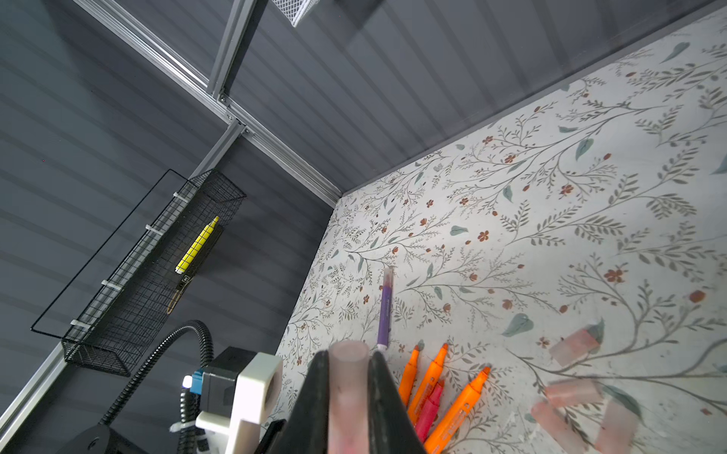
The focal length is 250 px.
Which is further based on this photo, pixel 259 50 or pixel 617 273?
pixel 259 50

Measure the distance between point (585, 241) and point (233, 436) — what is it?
0.36 m

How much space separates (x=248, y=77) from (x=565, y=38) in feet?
2.12

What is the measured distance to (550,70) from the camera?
1.353 ft

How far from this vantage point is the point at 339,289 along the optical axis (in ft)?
1.90

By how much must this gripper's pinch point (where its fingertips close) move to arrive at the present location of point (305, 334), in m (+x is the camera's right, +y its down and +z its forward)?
(-0.109, 0.189, 0.493)

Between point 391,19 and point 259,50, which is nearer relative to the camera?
point 391,19

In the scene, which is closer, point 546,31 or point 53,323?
point 546,31

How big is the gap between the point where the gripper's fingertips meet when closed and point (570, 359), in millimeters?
240

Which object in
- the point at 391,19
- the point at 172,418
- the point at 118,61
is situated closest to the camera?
the point at 391,19

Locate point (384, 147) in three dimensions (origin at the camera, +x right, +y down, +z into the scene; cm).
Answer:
(8.3, -18.5, 66.7)

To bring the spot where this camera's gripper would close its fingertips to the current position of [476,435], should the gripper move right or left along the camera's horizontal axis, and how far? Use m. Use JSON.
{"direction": "right", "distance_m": 0.124}

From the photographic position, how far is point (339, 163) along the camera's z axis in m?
0.78

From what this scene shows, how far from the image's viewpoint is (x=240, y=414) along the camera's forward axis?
0.510 feet

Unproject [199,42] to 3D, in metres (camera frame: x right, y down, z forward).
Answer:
(-0.362, -0.399, 0.602)

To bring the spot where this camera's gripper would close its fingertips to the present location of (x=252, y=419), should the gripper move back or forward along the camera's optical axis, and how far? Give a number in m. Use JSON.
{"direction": "forward", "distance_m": 0.061}

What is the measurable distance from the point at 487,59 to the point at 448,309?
0.39 meters

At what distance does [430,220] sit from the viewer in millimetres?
470

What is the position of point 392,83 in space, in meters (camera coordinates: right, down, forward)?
(0.082, -0.270, 0.526)

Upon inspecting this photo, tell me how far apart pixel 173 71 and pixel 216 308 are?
57.6cm

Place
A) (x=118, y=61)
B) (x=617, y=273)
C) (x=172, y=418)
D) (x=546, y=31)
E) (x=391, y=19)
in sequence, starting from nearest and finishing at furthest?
(x=617, y=273) < (x=546, y=31) < (x=391, y=19) < (x=172, y=418) < (x=118, y=61)

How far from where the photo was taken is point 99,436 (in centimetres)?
17.2

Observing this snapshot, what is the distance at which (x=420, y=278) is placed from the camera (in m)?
0.42

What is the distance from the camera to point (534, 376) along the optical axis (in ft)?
0.80

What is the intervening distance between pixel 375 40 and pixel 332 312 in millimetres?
512

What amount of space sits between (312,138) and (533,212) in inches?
22.65

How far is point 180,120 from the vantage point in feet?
2.17
